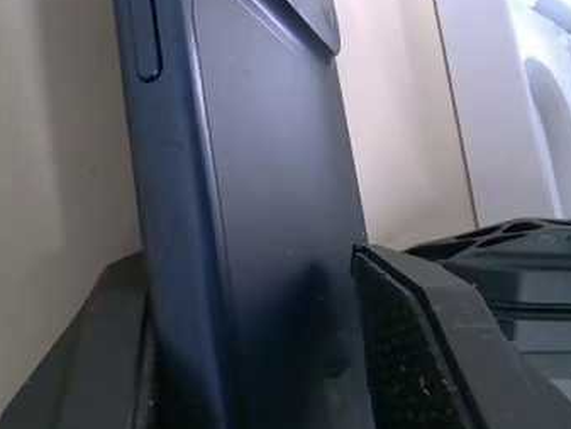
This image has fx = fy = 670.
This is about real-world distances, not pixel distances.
Q1. How far would I have to move to get from the spot at (370,22) to the spot at (412,270) in a straight line?
A1. 114 millimetres.

Q2. How far would I have to move to get from the spot at (490,148) to the spot at (439,175) in a straight line?
A2. 30 millimetres.

Q3. How far would I have to move to get from the spot at (539,255) to the spot at (390,268) in a straight line?
A3. 64 millimetres.

Q4. What's the difference between how far the spot at (370,22) is and how far the spot at (412,270) is from the camera?
A4. 97 millimetres.

